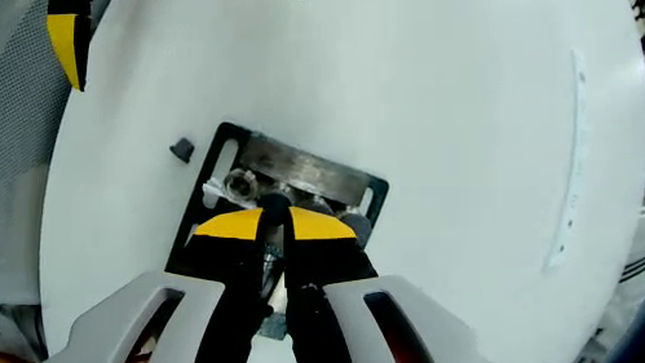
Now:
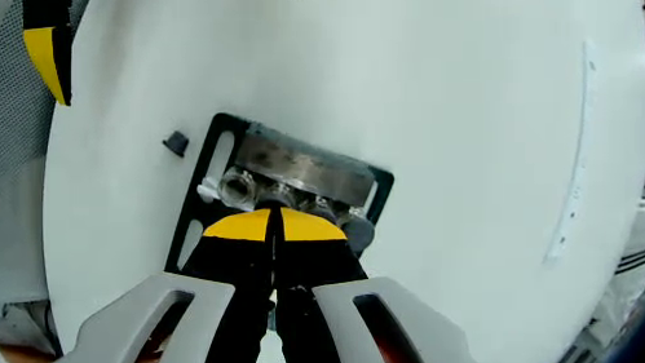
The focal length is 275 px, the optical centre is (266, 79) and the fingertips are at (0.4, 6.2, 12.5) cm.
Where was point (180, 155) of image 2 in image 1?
[186, 161]
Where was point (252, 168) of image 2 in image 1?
[255, 168]
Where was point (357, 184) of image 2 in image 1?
[353, 184]
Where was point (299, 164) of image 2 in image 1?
[299, 165]
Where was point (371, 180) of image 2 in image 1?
[366, 182]
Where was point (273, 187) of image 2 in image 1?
[274, 186]
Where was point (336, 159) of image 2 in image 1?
[334, 164]
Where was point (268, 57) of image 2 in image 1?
[272, 67]
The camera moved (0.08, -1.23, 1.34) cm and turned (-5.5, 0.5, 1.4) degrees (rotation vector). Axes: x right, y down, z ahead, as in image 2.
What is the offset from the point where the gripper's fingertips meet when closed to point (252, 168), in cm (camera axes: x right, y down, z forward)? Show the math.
In image 1: (255, 168)
Lens distortion: small
Without the rotation = (255, 168) rotated by (5.5, -0.5, -1.4) degrees = (255, 140)
Disparity in y = 140 - 168 = -28 px
Pixels from centre = 140 - 79 = 61 px
Depth = (focal length × move down - pixels from centre × move ahead) / disparity = (275 × (-1.23) - 61 × 1.34) / (-28) = (-338.25 - 81.74) / (-28) = -419.99 / (-28) = 15.0 cm
Right of the camera ≈ -0.8 cm
Down from the camera ≈ 5.1 cm
Offset = (right, down, depth) - fingertips = (-0.8, 5.1, 15.0) - (0.4, 6.2, 12.5) = (-1.2, -1.1, 2.5) cm
If I closed now, would that point be between the fingertips? no
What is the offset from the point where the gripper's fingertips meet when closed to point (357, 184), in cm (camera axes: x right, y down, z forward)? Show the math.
In image 1: (353, 184)
Lens distortion: large, but it has little effect on this depth
Without the rotation = (353, 184) rotated by (5.5, -0.5, -1.4) degrees = (350, 152)
Disparity in y = 152 - 184 = -32 px
Pixels from centre = 152 - 79 = 73 px
Depth = (focal length × move down - pixels from centre × move ahead) / disparity = (275 × (-1.23) - 73 × 1.34) / (-32) = (-338.25 - 97.82) / (-32) = -436.07 / (-32) = 13.6 cm
Right of the camera ≈ 4.9 cm
Down from the camera ≈ 5.7 cm
Offset = (right, down, depth) - fingertips = (4.9, 5.7, 13.6) - (0.4, 6.2, 12.5) = (4.5, -0.5, 1.1) cm
If I closed now, would that point be between the fingertips? maybe
